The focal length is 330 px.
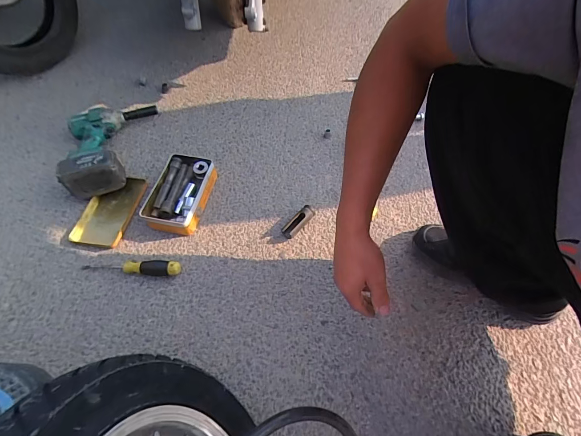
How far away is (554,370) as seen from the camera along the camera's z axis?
535 mm

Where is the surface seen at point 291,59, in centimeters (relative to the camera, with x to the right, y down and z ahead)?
(0.4, -46.7, 95.7)

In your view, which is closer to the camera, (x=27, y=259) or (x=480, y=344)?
(x=480, y=344)

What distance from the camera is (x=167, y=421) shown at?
364 millimetres

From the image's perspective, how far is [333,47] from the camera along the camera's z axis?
3.286 ft

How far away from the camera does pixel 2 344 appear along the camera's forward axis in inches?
22.74

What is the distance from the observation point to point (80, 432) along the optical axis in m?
0.27

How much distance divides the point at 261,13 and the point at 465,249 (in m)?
0.66

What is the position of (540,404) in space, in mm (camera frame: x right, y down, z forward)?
(399, 297, 510)

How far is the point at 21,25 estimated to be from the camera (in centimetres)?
121.7

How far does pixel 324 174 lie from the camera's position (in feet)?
2.46

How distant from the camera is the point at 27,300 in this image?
2.008 feet

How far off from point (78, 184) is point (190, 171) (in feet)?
0.71

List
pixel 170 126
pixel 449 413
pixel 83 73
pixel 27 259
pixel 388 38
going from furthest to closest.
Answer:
1. pixel 83 73
2. pixel 170 126
3. pixel 27 259
4. pixel 449 413
5. pixel 388 38

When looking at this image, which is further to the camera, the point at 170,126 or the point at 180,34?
the point at 180,34

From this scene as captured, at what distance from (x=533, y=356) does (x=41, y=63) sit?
1.35 m

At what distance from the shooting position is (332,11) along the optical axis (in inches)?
43.55

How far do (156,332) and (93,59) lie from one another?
0.86 m

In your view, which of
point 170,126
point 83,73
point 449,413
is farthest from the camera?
point 83,73

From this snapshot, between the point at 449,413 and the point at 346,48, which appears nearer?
the point at 449,413

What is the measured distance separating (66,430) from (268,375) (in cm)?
32.1

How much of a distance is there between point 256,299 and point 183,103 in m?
0.57

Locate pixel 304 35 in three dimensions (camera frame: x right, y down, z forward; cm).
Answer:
(4.6, -56.9, 101.2)
